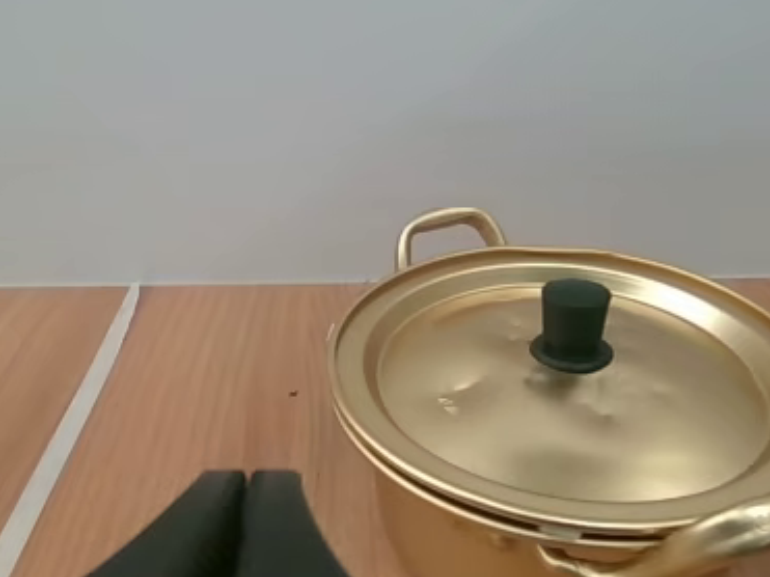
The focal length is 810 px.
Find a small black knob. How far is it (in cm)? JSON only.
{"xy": [573, 347], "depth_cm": 27.2}
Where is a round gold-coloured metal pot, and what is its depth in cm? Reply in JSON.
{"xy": [578, 509], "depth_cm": 21.9}
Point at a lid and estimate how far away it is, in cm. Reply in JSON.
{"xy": [600, 391], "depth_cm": 26.2}
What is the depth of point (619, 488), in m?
0.230
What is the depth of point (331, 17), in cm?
42.3
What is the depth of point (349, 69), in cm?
43.6
